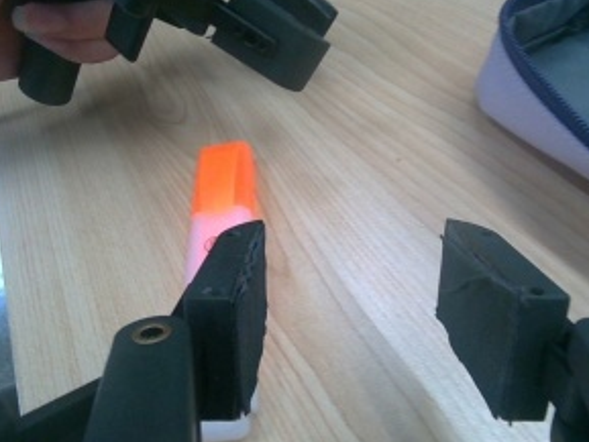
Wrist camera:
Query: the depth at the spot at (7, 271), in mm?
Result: About 192 millimetres
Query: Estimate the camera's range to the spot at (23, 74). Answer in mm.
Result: About 216 millimetres
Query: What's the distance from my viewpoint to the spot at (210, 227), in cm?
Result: About 16.7 centimetres
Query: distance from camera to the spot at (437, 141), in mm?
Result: About 193 millimetres
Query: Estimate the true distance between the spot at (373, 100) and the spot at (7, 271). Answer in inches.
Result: About 7.2 inches
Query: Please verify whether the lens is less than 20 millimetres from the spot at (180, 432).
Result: No
